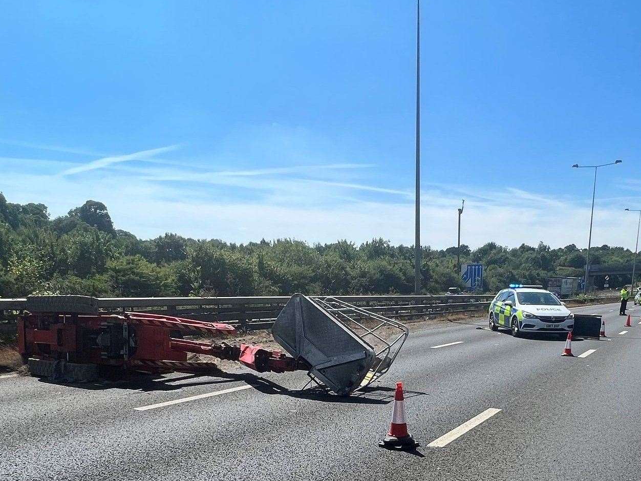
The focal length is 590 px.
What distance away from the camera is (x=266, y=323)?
1640 cm

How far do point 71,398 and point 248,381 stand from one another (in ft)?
8.61

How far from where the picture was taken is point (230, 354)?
361 inches

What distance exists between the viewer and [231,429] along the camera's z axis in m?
6.29

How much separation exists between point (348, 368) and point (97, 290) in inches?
1117

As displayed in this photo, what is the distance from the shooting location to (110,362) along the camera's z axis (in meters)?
8.87

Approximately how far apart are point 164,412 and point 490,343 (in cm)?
1137

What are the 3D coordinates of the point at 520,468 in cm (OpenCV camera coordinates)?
(176, 201, 521)

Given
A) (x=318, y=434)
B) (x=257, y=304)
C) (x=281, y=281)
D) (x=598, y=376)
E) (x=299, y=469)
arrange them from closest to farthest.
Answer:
(x=299, y=469)
(x=318, y=434)
(x=598, y=376)
(x=257, y=304)
(x=281, y=281)

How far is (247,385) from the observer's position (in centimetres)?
892

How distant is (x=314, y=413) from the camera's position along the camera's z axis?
7227 millimetres

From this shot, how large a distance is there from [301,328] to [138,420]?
2.85m

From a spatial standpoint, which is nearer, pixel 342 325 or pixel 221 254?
pixel 342 325

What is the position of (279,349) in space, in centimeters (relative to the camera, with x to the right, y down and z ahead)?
(-97, 255, 1394)

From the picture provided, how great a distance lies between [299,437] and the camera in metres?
6.06

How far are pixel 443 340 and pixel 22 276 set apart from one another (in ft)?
84.4

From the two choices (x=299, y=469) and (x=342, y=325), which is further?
(x=342, y=325)

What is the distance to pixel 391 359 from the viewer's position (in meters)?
8.84

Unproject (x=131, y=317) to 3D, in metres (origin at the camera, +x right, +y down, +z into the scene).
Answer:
(-2.82, 1.15, 8.85)

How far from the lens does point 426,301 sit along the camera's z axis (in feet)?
89.7

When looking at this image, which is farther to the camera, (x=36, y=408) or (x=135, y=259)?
(x=135, y=259)

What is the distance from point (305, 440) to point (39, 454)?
245 centimetres

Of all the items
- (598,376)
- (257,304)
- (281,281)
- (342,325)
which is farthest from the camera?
(281,281)
